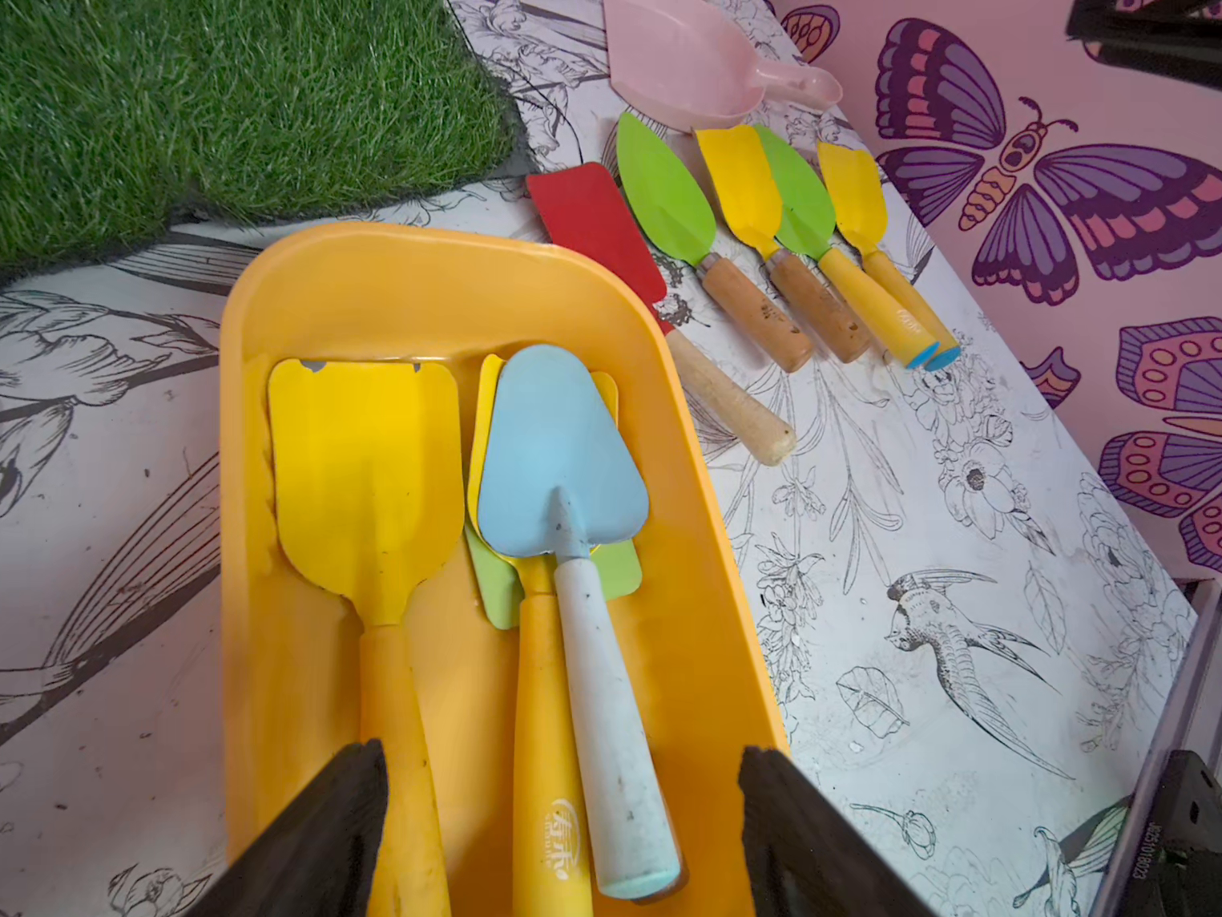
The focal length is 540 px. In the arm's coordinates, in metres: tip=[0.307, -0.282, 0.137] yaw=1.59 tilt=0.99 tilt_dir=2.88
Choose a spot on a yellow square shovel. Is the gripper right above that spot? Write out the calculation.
Yellow square shovel: at (362, 475)
Going straight down, the gripper lands at: (440, 768)
Gap right in the image ≈ -0.041 m
Gap up in the image ≈ 0.091 m
Image right, in the arm's axes = (cos(yaw), sin(yaw)) = (cos(1.59), sin(1.59)) = (-0.019, 1.000)
Image up, in the arm's axes = (-sin(yaw), cos(yaw)) = (-1.000, -0.019)
Move = gap right * image right + gap up * image up = -0.041 * (-0.019, 1.000) + 0.091 * (-1.000, -0.019) = (-0.090, -0.043) m
New position = tip + move = (0.307, -0.282) + (-0.090, -0.043) = (0.217, -0.325) m
Length of the move = sqrt((-0.090)^2 + (-0.043)^2) = 0.100 m
Lined up (within 0.02 m)? 0.100 >= 0.02, so no
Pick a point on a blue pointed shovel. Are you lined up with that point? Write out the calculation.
Blue pointed shovel: at (560, 467)
Going straight down, the gripper lands at: (440, 768)
Gap right in the image ≈ 0.036 m
Gap up in the image ≈ 0.107 m
Image right, in the arm's axes = (cos(yaw), sin(yaw)) = (cos(1.59), sin(1.59)) = (-0.019, 1.000)
Image up, in the arm's axes = (-sin(yaw), cos(yaw)) = (-1.000, -0.019)
Move = gap right * image right + gap up * image up = 0.036 * (-0.019, 1.000) + 0.107 * (-1.000, -0.019) = (-0.108, 0.034) m
New position = tip + move = (0.307, -0.282) + (-0.108, 0.034) = (0.199, -0.248) m
Length of the move = sqrt((-0.108)^2 + 0.034^2) = 0.113 m
Lined up (within 0.02 m)? 0.113 >= 0.02, so no
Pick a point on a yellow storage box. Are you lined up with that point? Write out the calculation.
Yellow storage box: at (405, 250)
Going straight down, the gripper lands at: (440, 768)
Gap right in the image ≈ -0.040 m
Gap up in the image ≈ 0.162 m
Image right, in the arm's axes = (cos(yaw), sin(yaw)) = (cos(1.59), sin(1.59)) = (-0.019, 1.000)
Image up, in the arm's axes = (-sin(yaw), cos(yaw)) = (-1.000, -0.019)
Move = gap right * image right + gap up * image up = -0.040 * (-0.019, 1.000) + 0.162 * (-1.000, -0.019) = (-0.161, -0.043) m
New position = tip + move = (0.307, -0.282) + (-0.161, -0.043) = (0.146, -0.325) m
Length of the move = sqrt((-0.161)^2 + (-0.043)^2) = 0.167 m
Lined up (within 0.02 m)? 0.167 >= 0.02, so no
